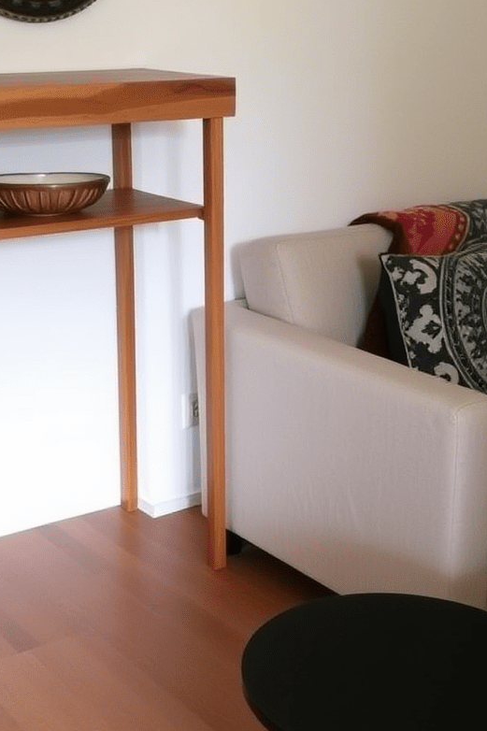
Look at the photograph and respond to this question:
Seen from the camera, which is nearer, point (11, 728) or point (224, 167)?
point (11, 728)

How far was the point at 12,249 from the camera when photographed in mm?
2777

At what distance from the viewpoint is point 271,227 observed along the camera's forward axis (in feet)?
10.1

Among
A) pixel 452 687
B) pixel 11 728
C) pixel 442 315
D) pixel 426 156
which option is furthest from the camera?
pixel 426 156

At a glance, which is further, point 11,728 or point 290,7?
point 290,7

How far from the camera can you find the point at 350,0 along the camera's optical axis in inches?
121

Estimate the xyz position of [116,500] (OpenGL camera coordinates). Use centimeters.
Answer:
(-32, -34, -313)

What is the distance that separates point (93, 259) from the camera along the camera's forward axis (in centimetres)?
291

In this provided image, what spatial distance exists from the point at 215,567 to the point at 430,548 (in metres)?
0.68

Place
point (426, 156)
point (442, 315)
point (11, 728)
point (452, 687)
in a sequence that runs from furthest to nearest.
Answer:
1. point (426, 156)
2. point (442, 315)
3. point (11, 728)
4. point (452, 687)

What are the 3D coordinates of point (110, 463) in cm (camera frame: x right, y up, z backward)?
(-33, -24, -308)

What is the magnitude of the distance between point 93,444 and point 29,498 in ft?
0.68

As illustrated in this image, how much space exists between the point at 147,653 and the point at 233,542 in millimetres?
518

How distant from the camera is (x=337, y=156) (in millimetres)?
3161

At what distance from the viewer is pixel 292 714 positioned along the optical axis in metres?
1.57

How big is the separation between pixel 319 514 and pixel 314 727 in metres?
1.04

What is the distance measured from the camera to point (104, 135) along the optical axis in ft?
9.33

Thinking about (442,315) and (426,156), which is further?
(426,156)

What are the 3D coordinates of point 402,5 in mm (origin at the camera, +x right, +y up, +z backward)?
(403, 915, -3175)

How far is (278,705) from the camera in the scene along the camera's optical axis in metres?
1.59

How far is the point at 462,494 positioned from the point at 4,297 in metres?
1.15

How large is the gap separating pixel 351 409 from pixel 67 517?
923 mm

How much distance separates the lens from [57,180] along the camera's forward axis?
103 inches
